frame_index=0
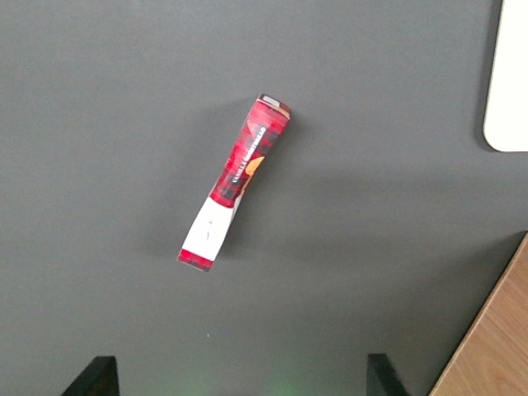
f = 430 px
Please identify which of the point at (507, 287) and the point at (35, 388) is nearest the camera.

The point at (507, 287).

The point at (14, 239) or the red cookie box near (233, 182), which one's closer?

The red cookie box near (233, 182).

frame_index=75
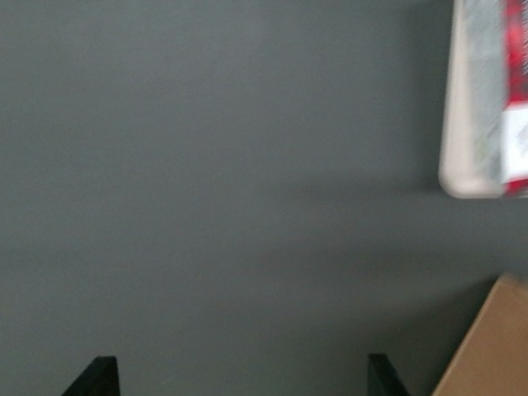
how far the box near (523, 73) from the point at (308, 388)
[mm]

494 mm.

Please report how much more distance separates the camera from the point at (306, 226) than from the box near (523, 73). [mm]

140 mm.

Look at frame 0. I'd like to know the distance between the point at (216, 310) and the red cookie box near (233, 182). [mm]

246 mm.

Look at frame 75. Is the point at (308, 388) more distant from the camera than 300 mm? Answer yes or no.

Yes.

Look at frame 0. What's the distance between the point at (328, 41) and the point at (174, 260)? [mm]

361 mm.

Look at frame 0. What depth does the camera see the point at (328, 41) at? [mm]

527 mm.

